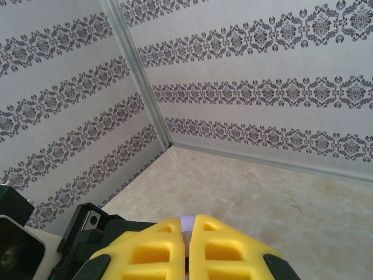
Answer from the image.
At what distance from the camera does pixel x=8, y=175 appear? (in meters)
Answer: Around 0.586 meters.
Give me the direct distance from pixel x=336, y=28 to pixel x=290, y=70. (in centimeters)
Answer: Roughly 11.2 centimeters in a straight line.
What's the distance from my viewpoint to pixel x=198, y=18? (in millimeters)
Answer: Roughly 575 millimeters.
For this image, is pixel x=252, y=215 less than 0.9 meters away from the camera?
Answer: Yes.
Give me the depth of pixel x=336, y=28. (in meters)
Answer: 0.412 meters, roughly.
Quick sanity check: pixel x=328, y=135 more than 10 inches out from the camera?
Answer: Yes.
